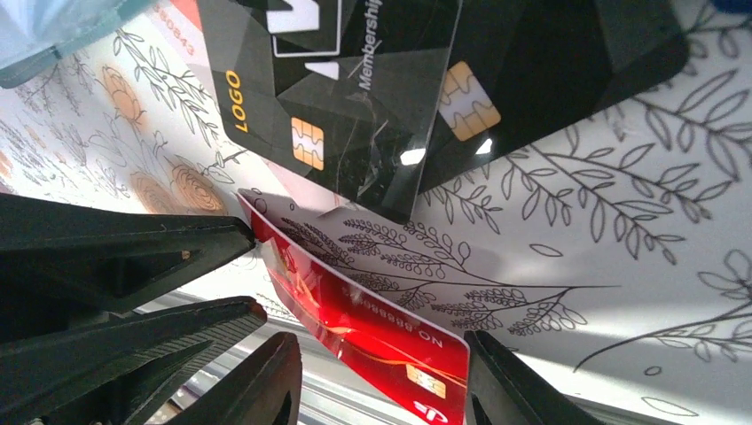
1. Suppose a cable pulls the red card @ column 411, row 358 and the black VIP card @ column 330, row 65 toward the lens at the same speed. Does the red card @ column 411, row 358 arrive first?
No
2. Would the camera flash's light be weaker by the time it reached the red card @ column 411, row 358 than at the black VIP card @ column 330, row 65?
Yes
